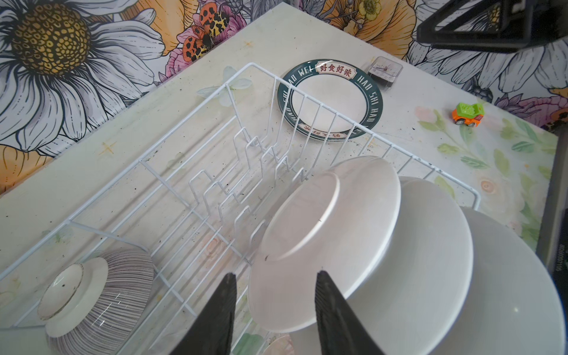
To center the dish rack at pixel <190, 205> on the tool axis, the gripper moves 13.7 centimetres to the left and 10.4 centimetres down.
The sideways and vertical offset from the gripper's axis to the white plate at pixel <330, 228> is 4.4 centimetres to the right and 2.1 centimetres down.
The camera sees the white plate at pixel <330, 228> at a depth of 15.8 centimetres.
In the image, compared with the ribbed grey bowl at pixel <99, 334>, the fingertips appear higher.
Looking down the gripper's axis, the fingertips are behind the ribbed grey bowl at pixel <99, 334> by 5.1 centimetres.
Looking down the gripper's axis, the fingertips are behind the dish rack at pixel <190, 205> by 20.7 centimetres.
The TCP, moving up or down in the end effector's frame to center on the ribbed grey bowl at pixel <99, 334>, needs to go 13.9 centimetres down.
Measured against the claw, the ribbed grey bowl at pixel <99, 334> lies left.
